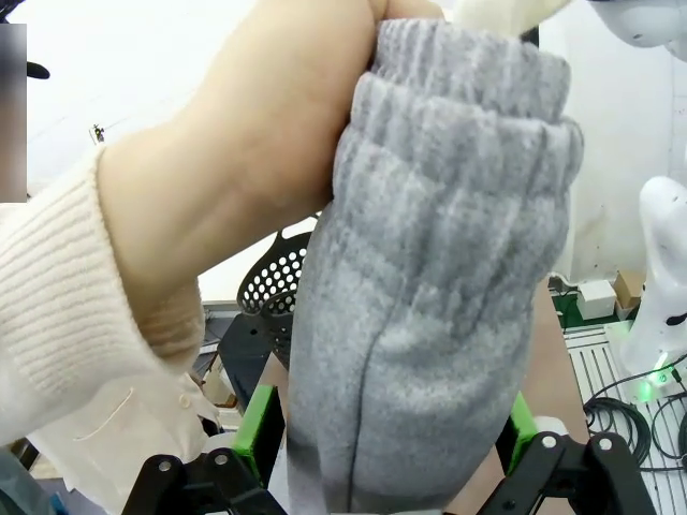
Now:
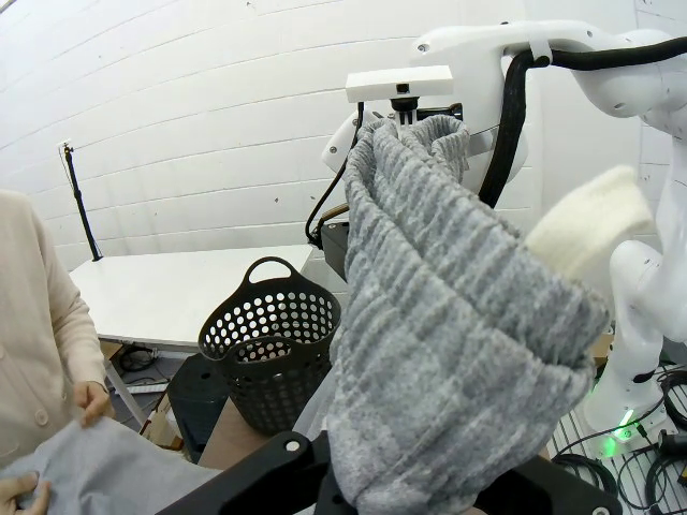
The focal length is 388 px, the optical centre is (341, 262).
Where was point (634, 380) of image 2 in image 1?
[667, 322]
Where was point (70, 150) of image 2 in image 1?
[100, 131]
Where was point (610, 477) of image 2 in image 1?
[644, 423]
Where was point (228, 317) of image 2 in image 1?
[265, 273]
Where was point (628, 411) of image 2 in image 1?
[662, 354]
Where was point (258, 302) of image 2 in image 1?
[292, 256]
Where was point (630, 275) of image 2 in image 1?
[659, 213]
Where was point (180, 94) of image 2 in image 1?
[204, 62]
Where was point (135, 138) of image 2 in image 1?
[165, 110]
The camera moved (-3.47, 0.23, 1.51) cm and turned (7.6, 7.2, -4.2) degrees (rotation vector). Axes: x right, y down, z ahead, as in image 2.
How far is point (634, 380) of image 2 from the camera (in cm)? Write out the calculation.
Match in image 1: (667, 322)
Lens distortion: too large to triangulate
Estimated depth ≈ 56.4 cm
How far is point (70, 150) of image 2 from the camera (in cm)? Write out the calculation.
Match in image 1: (100, 131)
Lens distortion: too large to triangulate
Estimated depth ≈ 137.3 cm
